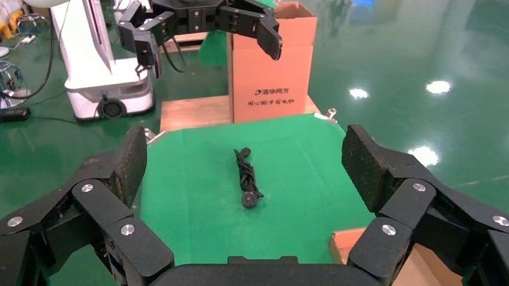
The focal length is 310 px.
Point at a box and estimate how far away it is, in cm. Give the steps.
Location: (267, 81)
Edge pixels: (228, 62), (311, 62)
Size in the image = 311 - 228 = 83 px
Physical size: about 43.0 cm
Distance from the camera = focal length * physical size / size in the image = 310 * 43.0 / 83 = 160.6 cm
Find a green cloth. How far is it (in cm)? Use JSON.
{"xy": [194, 213], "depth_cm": 70.9}
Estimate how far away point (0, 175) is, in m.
2.002
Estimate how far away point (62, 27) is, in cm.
198.5
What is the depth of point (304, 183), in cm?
77.1
